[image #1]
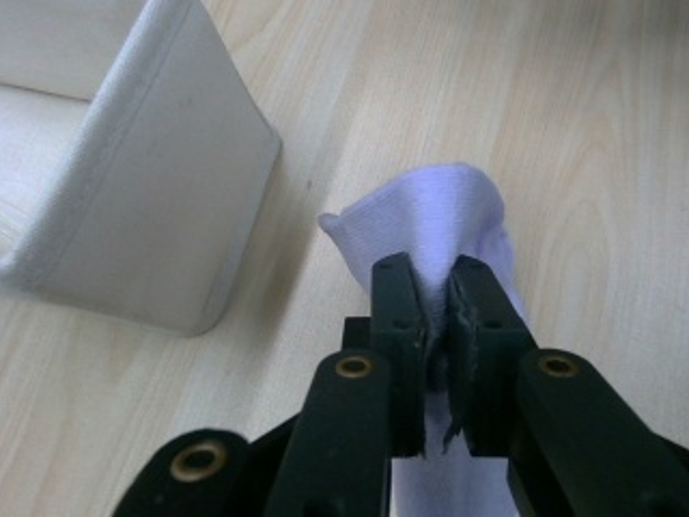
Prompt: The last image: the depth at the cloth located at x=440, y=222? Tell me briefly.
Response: I'd say 10.7 cm.

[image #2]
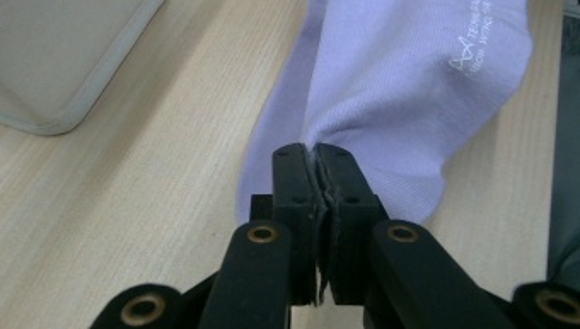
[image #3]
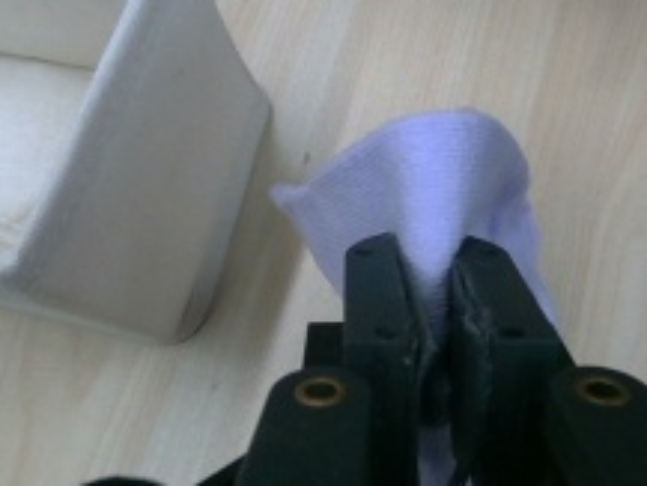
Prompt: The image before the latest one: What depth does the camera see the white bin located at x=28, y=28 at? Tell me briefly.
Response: Around 12.5 cm.

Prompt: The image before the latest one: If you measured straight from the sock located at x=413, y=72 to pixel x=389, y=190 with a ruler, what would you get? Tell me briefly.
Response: About 3.5 cm apart.

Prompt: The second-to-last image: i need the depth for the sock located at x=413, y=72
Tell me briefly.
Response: The camera is 10.7 cm from the sock located at x=413, y=72.

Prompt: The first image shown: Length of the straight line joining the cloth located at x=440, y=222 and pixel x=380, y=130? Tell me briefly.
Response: I get 13.3 cm.

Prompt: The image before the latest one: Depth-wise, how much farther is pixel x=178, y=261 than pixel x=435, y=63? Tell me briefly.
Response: Depth difference is 3.6 cm.

